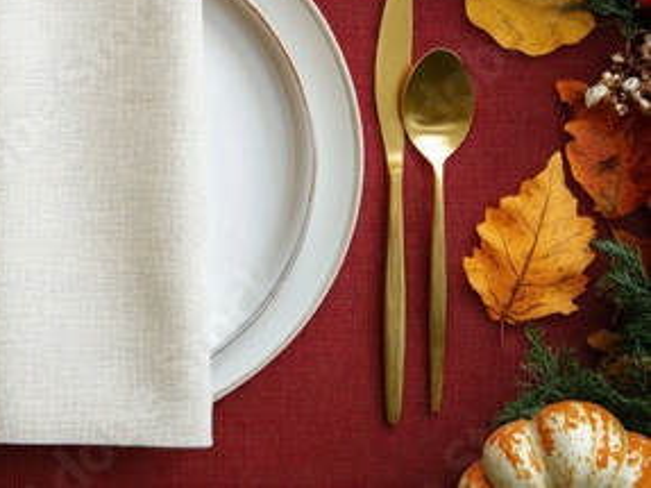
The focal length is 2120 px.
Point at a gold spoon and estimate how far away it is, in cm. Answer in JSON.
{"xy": [436, 144], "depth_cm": 106.4}
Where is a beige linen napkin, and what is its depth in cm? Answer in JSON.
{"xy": [89, 157], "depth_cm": 103.8}
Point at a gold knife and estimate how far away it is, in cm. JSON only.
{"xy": [393, 155], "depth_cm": 106.1}
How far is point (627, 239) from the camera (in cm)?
106.9
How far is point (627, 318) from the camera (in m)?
1.06
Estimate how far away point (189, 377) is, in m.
1.03
